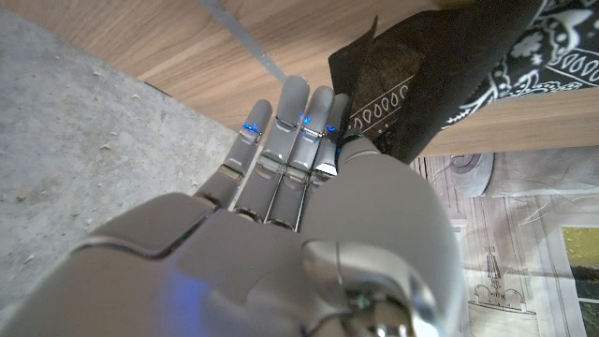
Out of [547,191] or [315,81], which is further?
[547,191]

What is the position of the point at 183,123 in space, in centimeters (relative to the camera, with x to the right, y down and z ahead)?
(-23.1, -9.4, 40.2)

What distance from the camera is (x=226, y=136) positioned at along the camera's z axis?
1.604 feet

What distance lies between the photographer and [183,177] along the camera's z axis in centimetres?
39.9

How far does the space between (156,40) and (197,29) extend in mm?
65

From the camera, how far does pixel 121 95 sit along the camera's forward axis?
318 mm

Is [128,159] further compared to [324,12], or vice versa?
[128,159]

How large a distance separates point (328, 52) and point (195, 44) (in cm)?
16.6

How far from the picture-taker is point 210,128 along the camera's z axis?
45.1 centimetres

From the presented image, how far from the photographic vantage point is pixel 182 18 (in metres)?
0.22

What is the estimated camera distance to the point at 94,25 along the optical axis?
24.2cm

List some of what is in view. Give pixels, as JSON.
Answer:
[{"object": "cloth", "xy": [440, 65]}]

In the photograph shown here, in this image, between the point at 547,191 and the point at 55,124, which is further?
the point at 547,191

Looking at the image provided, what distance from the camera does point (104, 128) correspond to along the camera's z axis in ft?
0.99

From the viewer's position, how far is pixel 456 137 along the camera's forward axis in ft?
1.44

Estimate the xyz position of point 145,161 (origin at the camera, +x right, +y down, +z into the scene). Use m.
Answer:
(-0.261, -0.022, 0.344)

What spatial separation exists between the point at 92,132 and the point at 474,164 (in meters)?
0.77

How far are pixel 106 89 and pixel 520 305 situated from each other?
83.9 cm
